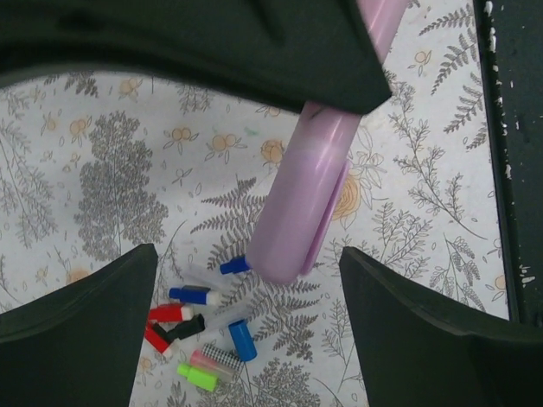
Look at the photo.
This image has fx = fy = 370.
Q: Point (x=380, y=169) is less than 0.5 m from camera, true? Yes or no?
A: yes
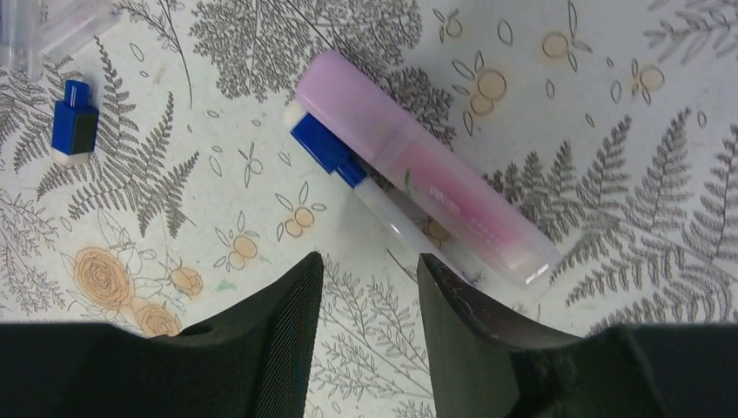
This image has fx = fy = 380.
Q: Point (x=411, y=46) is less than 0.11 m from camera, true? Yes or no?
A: no
